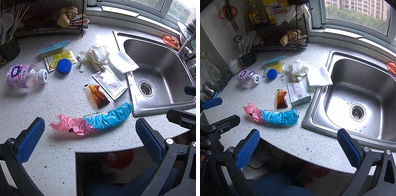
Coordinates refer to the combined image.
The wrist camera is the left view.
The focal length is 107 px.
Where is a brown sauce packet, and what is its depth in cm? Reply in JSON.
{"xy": [99, 96], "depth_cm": 27.1}
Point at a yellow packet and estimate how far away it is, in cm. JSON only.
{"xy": [60, 58], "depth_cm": 33.7}
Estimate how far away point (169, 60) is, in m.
0.50
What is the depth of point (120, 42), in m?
0.43
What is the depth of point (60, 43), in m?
0.35
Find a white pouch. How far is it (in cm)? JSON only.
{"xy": [110, 82], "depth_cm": 30.7}
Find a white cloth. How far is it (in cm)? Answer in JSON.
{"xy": [124, 61], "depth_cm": 33.6}
